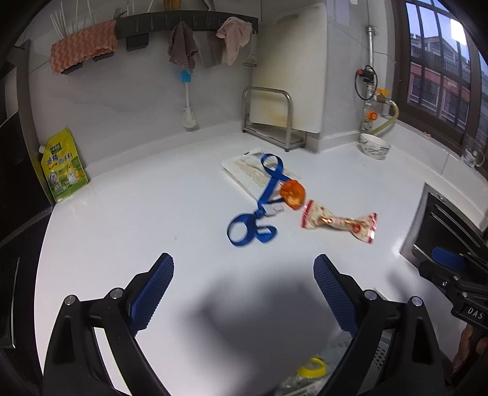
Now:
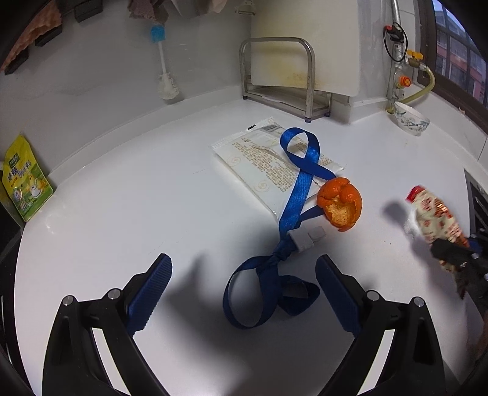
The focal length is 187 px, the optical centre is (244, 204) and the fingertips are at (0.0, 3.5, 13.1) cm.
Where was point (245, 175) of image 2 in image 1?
[241, 179]
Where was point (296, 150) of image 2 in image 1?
[270, 166]
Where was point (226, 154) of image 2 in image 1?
[230, 168]
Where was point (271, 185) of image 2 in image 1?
[255, 184]
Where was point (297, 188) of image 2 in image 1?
[268, 185]
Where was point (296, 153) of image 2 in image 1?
[270, 167]
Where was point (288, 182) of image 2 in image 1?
[264, 183]
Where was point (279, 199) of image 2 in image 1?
[259, 191]
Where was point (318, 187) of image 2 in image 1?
[281, 186]
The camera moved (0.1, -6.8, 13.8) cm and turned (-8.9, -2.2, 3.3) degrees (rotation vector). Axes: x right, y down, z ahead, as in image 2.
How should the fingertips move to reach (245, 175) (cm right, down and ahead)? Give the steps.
In image 1: (241, 179)
Lens distortion: small
Corrected for the turn = (241, 179) rotated by (8.9, 2.2, -3.3) degrees = (246, 149)
Parallax in y = 149 - 175 = -26 px
Pixels from centre = 149 - 204 = -55 px
Depth = (focal length · move down - pixels from centre · move ahead) / parallax = (187 · (-6.8) - (-55) · 13.8) / (-26) = (-1271.6 - (-759)) / (-26) = -512.6 / (-26) = 19.7 cm
Right of the camera = (x - centre x) · depth / focal length = (245 - 244) · 19.7 / 187 = 0.1 cm
Down from the camera = (y - centre y) · depth / focal length = (175 - 204) · 19.7 / 187 = -3.1 cm
From the fingertips = (right, down, depth) - fingertips = (0.1, -3.1, 19.7) - (0.0, 3.5, 13.1) = (0.1, -6.6, 6.6) cm
If I closed now, would that point be between the fingertips? no
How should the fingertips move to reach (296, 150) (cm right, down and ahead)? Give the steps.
In image 1: (270, 166)
Lens distortion: too large to triangulate
Estimated depth ≈ 17.6 cm
Right of the camera ≈ 5.3 cm
Down from the camera ≈ -5.4 cm
From the fingertips = (right, down, depth) - fingertips = (5.3, -5.4, 17.6) - (0.0, 3.5, 13.1) = (5.3, -8.9, 4.5) cm
If I closed now, would that point be between the fingertips? no
